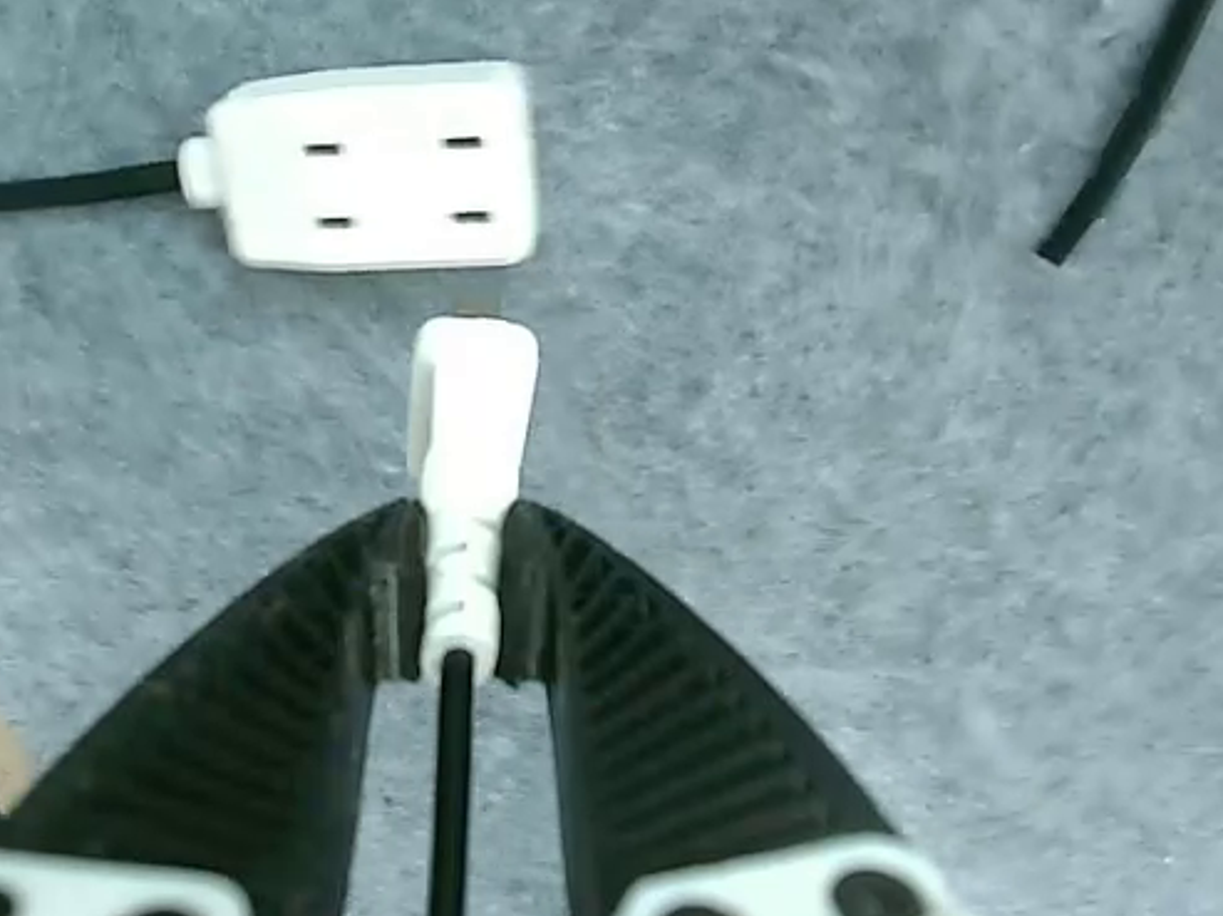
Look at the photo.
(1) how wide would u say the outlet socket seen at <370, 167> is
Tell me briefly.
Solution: 1.4in
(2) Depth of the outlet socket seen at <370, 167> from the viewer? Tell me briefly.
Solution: That's 7.5in.
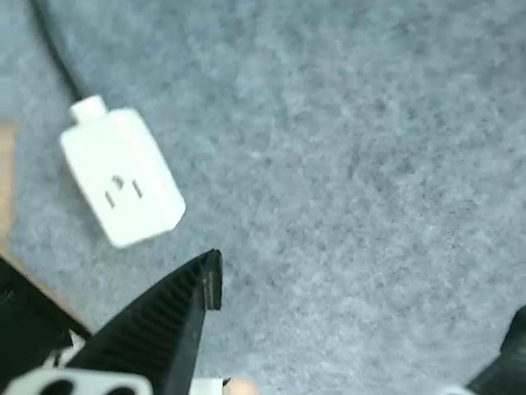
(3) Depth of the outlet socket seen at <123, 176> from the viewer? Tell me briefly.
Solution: That's 5.6in.
